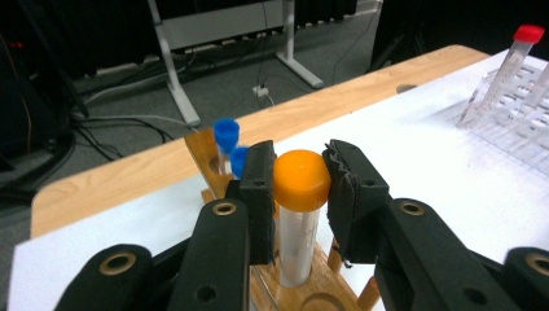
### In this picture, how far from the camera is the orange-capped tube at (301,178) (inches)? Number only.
3.5

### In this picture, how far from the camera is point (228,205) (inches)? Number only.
2.8

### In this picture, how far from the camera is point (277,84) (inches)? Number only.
64.3

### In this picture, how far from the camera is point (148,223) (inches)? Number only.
10.6

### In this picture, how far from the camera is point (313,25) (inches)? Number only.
91.4

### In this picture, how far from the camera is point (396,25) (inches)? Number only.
54.1

